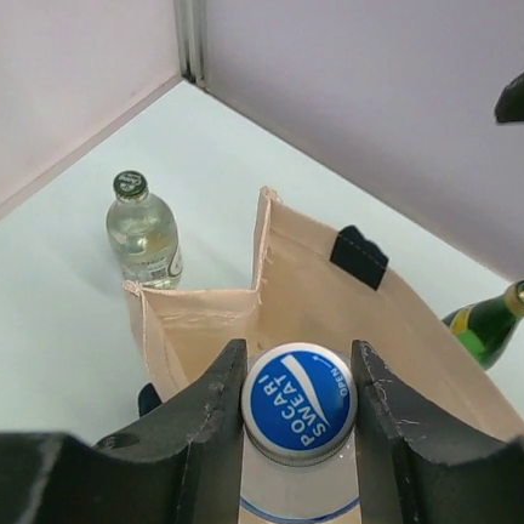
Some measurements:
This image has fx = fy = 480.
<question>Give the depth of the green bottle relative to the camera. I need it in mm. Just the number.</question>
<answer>431</answer>
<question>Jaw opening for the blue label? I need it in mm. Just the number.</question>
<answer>27</answer>
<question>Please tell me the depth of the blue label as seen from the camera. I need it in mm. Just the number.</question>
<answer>128</answer>
